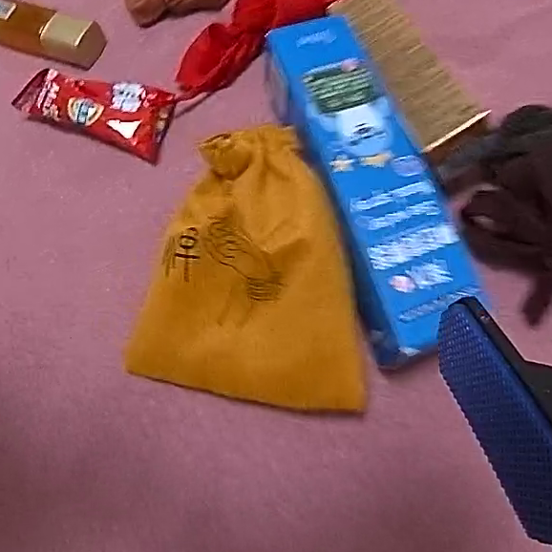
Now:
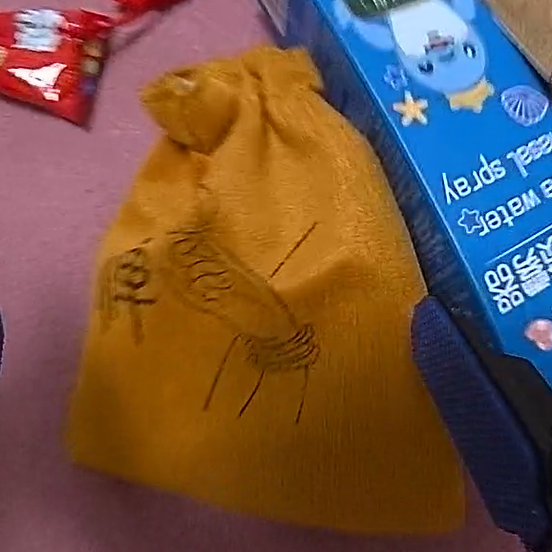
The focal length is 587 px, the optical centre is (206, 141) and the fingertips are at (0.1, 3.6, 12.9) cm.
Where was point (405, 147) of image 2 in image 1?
[335, 183]
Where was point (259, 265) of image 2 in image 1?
[256, 237]
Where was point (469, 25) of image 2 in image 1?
[384, 120]
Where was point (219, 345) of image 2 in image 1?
[230, 283]
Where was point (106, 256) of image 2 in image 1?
[171, 232]
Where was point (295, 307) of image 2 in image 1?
[274, 261]
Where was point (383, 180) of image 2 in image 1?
[327, 199]
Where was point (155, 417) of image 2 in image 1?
[191, 327]
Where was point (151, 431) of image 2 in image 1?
[187, 336]
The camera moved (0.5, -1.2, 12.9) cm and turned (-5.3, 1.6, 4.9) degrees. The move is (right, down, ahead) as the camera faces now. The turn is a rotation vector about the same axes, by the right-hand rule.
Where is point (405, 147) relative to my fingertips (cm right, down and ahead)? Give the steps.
Match in image 1: (335, 183)
Lens distortion: small
With the camera's turn undone = (335, 183) rotated by (5.3, -1.6, -4.9) degrees = (319, 118)
Disparity in x = 319 - 405 = -86 px
Pixels from centre = 319 - 206 = 113 px
Depth = (focal length * move right - pixels from centre * move ahead) / disparity = (587 * 0.5 - 113 * 12.9) / (-86) = (293.5 - 1457.7) / (-86) = -1164.2 / (-86) = 13.5 cm
Right of the camera ≈ 4.8 cm
Down from the camera ≈ 0.1 cm
From the fingertips = (right, down, depth) - fingertips = (4.8, 0.1, 13.5) - (0.1, 3.6, 12.9) = (4.7, -3.5, 0.6) cm
Between the fingers? no
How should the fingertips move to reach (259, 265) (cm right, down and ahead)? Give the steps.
Match in image 1: (256, 237)
Lens distortion: small
With the camera's turn undone = (256, 237) rotated by (5.3, -1.6, -4.9) degrees = (245, 178)
Disparity in y = 178 - 265 = -87 px
Pixels from centre = 178 - 141 = 37 px
Depth = (focal length * move down - pixels from centre * move ahead) / disparity = (587 * (-1.2) - 37 * 12.9) / (-87) = (-704.4 - 477.3) / (-87) = -1181.7 / (-87) = 13.6 cm
Right of the camera = (x - centre x) * depth / focal length = (259 - 206) * 13.6 / 587 = 1.2 cm
Down from the camera = (y - centre y) * depth / focal length = (265 - 141) * 13.6 / 587 = 2.9 cm
From the fingertips = (right, down, depth) - fingertips = (1.2, 2.9, 13.6) - (0.1, 3.6, 12.9) = (1.1, -0.7, 0.7) cm
Between the fingers? maybe
